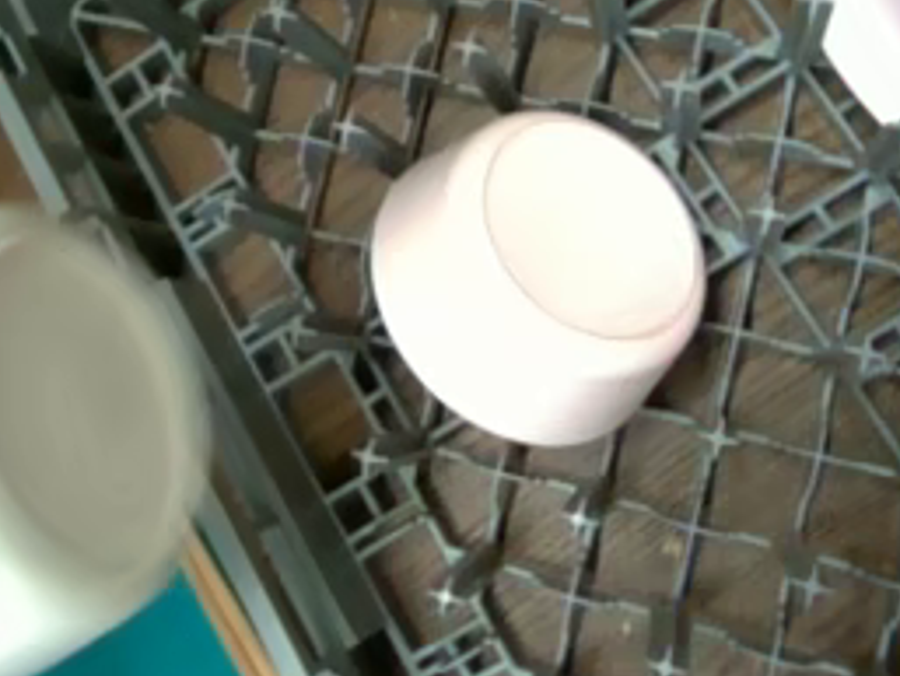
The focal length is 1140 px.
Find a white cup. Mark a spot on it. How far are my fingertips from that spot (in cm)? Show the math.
Where the fingertips would meet: at (379, 622), depth ≈ 9.5 cm
White cup: at (537, 257), depth ≈ 36.5 cm
Ahead = object depth − fingertip depth = 36.5 − 9.5 = 27.0 cm
Right of the fingertips ≈ 5.0 cm
Down from the fingertips ≈ -1.8 cm
Total distance = √(ahead² + right² + down²) = √(27.0² + 5.0² + (-1.8)²) = 27.5 cm
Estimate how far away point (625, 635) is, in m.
0.444
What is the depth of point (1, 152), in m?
0.562
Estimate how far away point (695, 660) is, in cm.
43.4
